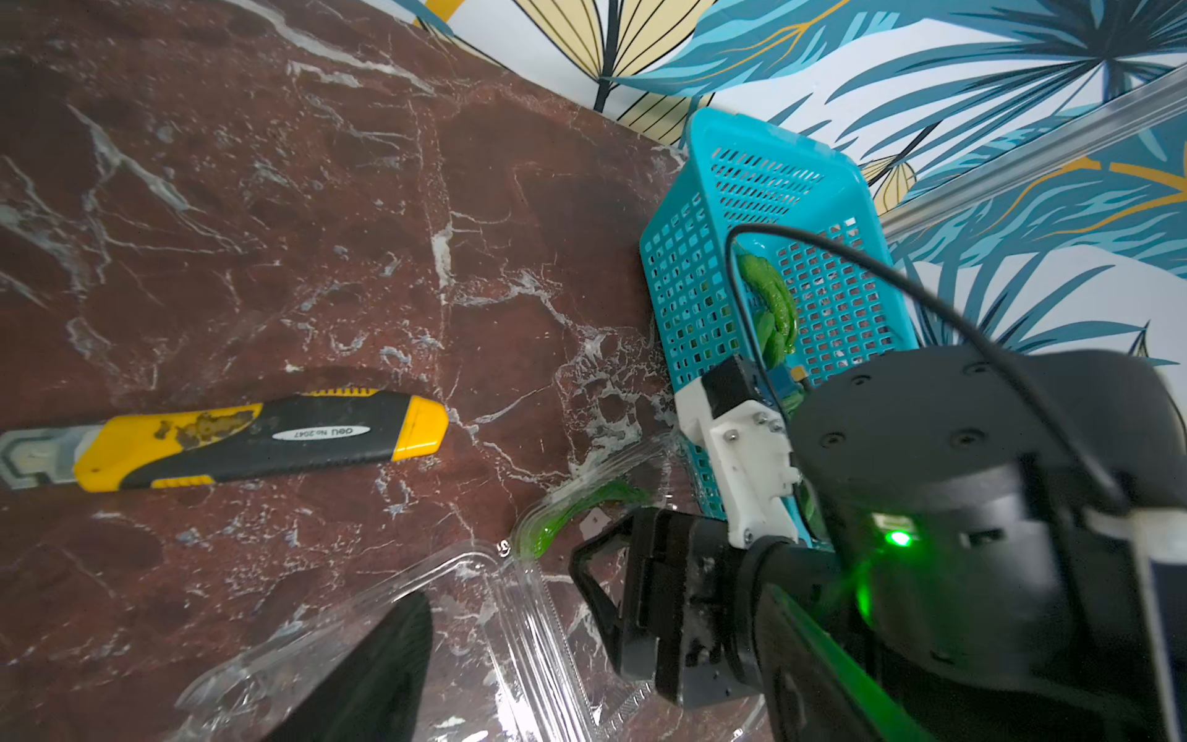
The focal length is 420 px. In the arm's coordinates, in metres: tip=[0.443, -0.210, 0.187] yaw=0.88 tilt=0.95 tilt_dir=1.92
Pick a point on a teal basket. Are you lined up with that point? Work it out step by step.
Teal basket: pixel (756, 176)
Where the gripper would land if it went straight down: (416, 552)
Gap right in the picture ≈ 0.226 m
Gap up in the picture ≈ 0.275 m
Picture right, in the arm's axes = (cos(yaw), sin(yaw)) = (cos(0.88), sin(0.88)) = (0.637, 0.771)
Picture up, in the arm's axes = (-sin(yaw), cos(yaw)) = (-0.771, 0.637)
Move = gap right * picture right + gap up * picture up = 0.226 * (0.637, 0.771) + 0.275 * (-0.771, 0.637) = (-0.068, 0.349) m
Goal = tip + move = (0.443, -0.210) + (-0.068, 0.349) = (0.375, 0.139) m
Length of the move = sqrt((-0.068)^2 + 0.349^2) = 0.356 m
Lined up (within 0.02 m)? 0.356 >= 0.02, so no
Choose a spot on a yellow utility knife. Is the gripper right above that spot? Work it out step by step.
Yellow utility knife: pixel (340, 426)
Where the gripper would land if it went straight down: (416, 552)
Gap right in the picture ≈ -0.046 m
Gap up in the picture ≈ 0.055 m
Picture right, in the arm's axes = (cos(yaw), sin(yaw)) = (cos(0.88), sin(0.88)) = (0.637, 0.771)
Picture up, in the arm's axes = (-sin(yaw), cos(yaw)) = (-0.771, 0.637)
Move = gap right * picture right + gap up * picture up = -0.046 * (0.637, 0.771) + 0.055 * (-0.771, 0.637) = (-0.072, 0.000) m
Goal = tip + move = (0.443, -0.210) + (-0.072, 0.000) = (0.371, -0.210) m
Length of the move = sqrt((-0.072)^2 + 0.000^2) = 0.072 m
Lined up (within 0.02 m)? 0.072 >= 0.02, so no
